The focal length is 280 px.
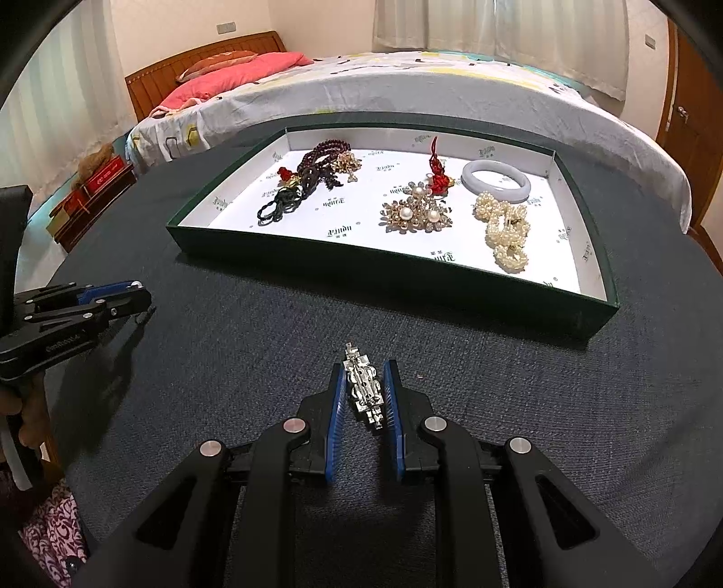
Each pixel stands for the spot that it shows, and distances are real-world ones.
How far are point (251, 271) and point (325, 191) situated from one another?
10.7 centimetres

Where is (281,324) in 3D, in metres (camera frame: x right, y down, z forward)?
(-0.049, 0.013, 0.159)

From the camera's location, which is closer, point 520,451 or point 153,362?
point 520,451

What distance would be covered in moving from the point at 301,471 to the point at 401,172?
0.859ft

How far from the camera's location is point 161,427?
122 millimetres

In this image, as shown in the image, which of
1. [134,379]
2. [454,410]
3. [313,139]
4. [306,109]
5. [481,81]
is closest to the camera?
[454,410]

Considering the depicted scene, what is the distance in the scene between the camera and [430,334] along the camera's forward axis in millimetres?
146

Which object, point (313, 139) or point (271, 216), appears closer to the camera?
point (271, 216)

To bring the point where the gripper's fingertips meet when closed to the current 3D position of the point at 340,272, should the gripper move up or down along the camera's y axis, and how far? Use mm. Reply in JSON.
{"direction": "up", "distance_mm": 54}

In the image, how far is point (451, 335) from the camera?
0.14m

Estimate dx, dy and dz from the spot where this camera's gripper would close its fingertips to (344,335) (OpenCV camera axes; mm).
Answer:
(-12, -19, 21)

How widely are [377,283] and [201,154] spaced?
49.3cm

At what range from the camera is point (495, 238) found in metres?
0.17

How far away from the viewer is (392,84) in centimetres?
42.1

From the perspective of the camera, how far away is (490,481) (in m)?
0.06

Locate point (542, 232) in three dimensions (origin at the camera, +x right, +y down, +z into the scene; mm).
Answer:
(141, -57, 184)

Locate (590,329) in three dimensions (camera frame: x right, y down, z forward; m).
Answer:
(0.128, 0.015, 0.119)

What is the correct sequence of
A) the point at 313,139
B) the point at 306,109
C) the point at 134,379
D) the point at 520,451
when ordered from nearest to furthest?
the point at 520,451, the point at 134,379, the point at 313,139, the point at 306,109

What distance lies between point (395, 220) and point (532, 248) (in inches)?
4.09

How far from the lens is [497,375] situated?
12.6cm

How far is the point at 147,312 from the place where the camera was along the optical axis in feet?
0.59

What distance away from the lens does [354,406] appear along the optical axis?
0.13 metres

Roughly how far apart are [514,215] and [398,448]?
19.1cm

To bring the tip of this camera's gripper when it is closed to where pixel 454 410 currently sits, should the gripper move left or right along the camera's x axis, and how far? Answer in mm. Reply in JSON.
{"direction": "right", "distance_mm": 41}

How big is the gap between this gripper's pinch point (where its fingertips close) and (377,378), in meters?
0.005

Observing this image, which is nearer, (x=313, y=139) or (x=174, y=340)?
(x=174, y=340)

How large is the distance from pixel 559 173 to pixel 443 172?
4.88 inches
